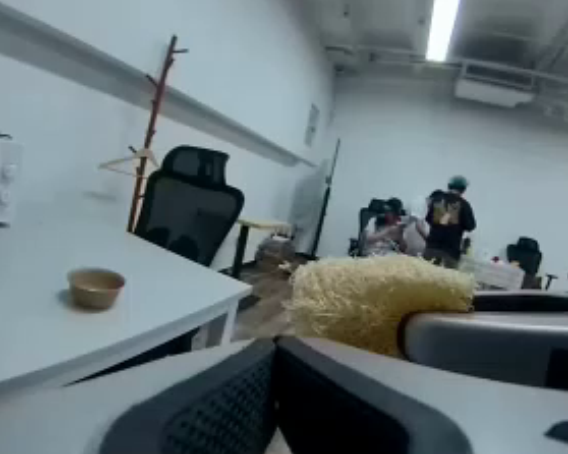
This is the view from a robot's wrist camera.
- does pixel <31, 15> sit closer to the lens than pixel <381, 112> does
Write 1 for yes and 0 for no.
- 1
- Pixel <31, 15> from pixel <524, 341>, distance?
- Roughly 1.53 m
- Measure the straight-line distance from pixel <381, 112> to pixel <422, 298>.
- Roughly 4.88 m
